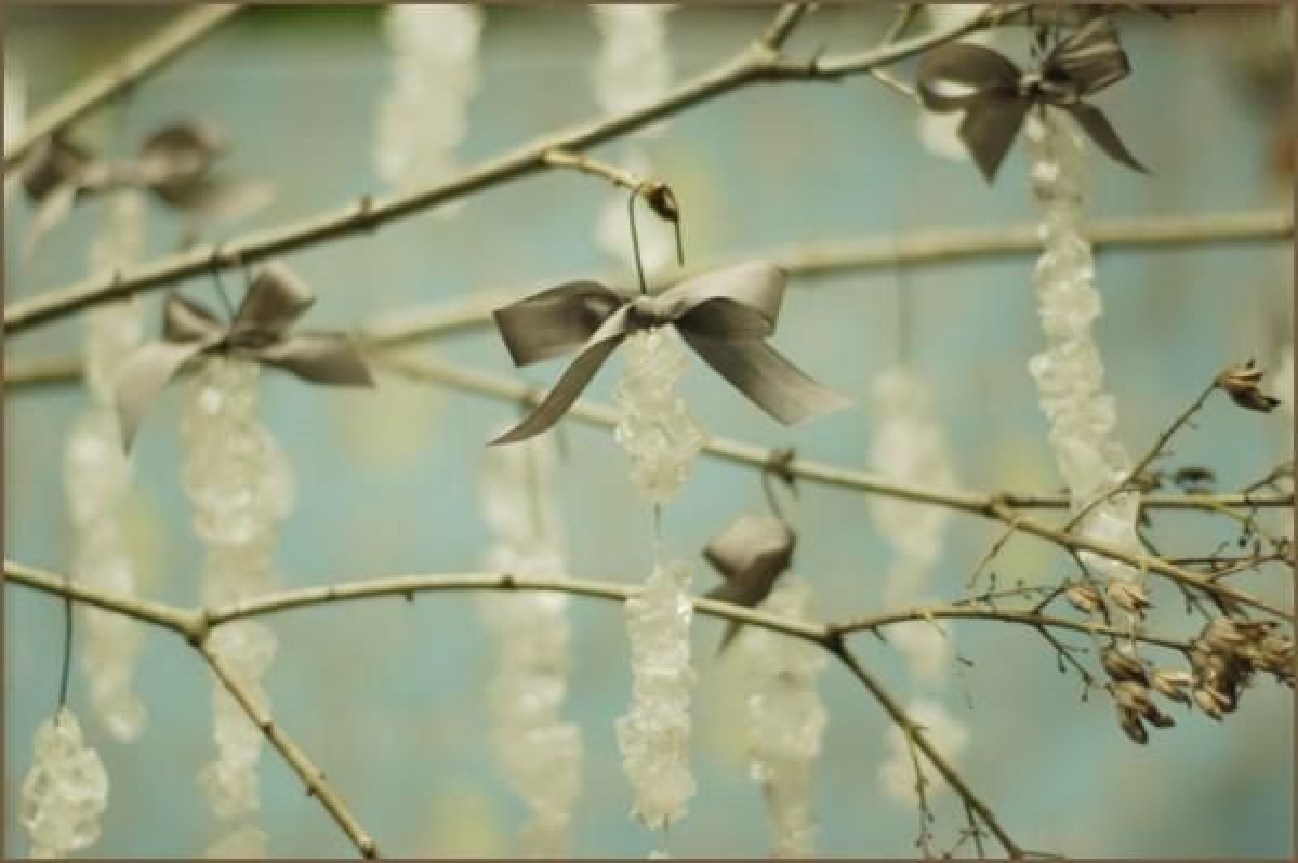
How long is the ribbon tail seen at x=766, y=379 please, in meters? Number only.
0.041
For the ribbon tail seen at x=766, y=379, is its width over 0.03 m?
No.
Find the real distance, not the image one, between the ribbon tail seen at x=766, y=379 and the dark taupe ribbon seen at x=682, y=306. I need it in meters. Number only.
0.029
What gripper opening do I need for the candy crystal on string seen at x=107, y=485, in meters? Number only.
0.019
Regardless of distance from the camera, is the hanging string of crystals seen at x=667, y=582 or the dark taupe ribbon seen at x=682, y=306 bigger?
hanging string of crystals
